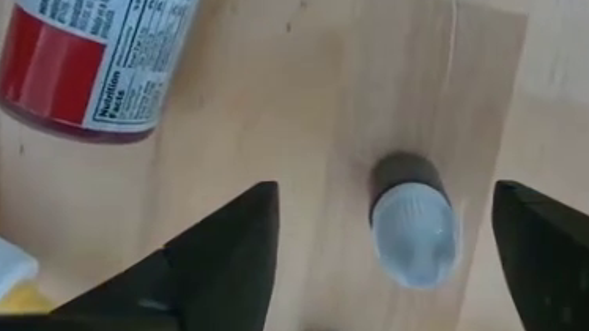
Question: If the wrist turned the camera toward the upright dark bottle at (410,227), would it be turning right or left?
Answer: Right.

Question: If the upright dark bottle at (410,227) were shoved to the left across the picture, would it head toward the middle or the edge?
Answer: The middle.

